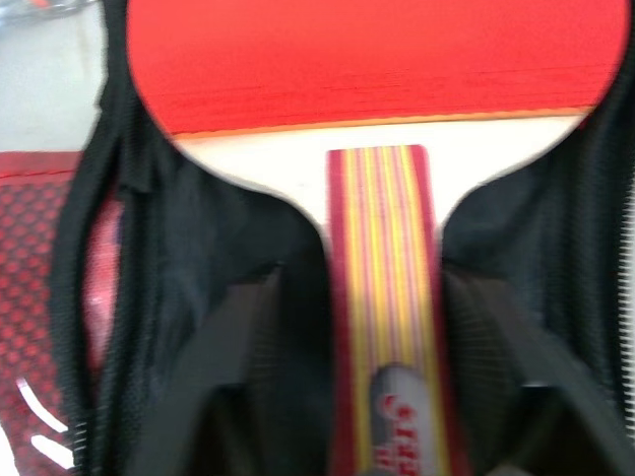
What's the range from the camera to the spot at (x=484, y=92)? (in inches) 4.1 inches.
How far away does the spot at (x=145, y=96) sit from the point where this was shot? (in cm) 10.6 centimetres.
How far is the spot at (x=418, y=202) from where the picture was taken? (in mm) 94 millimetres.
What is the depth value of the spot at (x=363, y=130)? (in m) 0.102 metres.
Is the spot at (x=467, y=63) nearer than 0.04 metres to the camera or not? Nope.
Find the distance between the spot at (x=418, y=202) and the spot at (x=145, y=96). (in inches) 3.0 inches.
